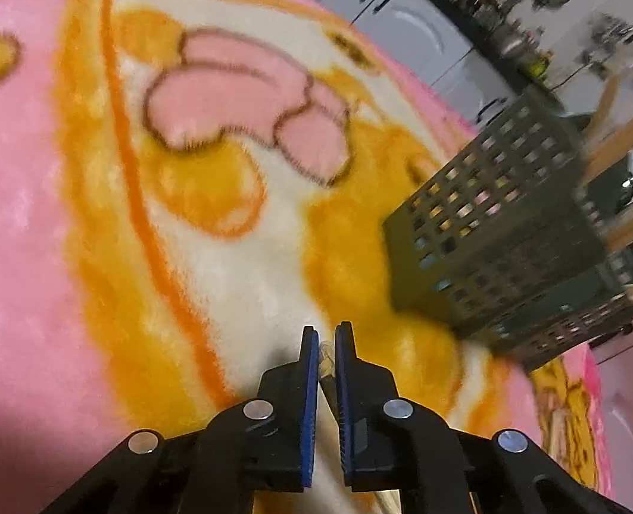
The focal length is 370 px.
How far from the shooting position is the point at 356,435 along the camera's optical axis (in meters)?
0.071

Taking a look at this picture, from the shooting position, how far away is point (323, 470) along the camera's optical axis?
4.52 inches

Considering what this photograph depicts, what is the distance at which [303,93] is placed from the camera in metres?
0.251

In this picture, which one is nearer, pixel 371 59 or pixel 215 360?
pixel 215 360

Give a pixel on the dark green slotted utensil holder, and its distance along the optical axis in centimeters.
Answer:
(500, 241), 14.9 centimeters

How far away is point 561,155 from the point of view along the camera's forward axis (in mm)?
127

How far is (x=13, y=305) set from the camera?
7.8cm

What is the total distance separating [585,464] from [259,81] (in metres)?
0.475

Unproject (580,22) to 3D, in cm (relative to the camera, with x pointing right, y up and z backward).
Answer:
(144.6, 128.8, -130.5)

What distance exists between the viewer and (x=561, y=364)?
0.324 metres

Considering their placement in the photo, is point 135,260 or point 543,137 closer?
point 135,260

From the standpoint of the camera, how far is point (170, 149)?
14.5 centimetres

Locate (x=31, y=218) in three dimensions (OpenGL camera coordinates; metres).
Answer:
(-0.093, 0.012, -0.093)

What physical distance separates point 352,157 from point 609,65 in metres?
1.827

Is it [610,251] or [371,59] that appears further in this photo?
[371,59]

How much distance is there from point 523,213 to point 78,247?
6.69 inches

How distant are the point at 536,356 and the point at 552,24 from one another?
6.789 feet

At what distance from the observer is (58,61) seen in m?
0.124
